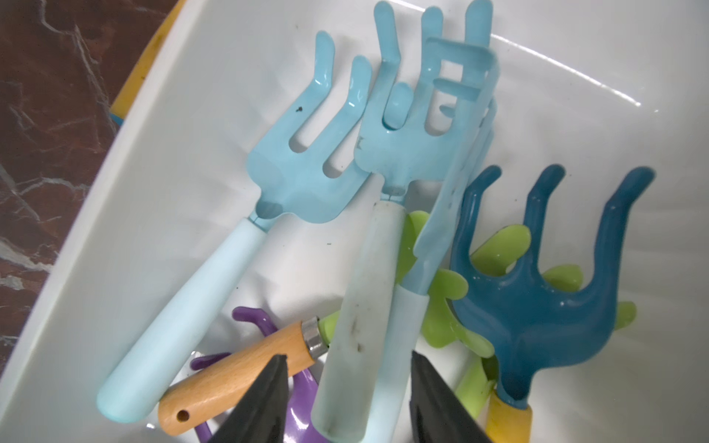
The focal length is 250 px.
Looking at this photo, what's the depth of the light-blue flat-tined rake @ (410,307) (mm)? 120
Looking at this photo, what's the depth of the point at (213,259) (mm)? 129
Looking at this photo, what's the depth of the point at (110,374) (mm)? 117
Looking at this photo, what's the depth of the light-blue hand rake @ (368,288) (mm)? 116
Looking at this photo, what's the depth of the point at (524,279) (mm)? 128
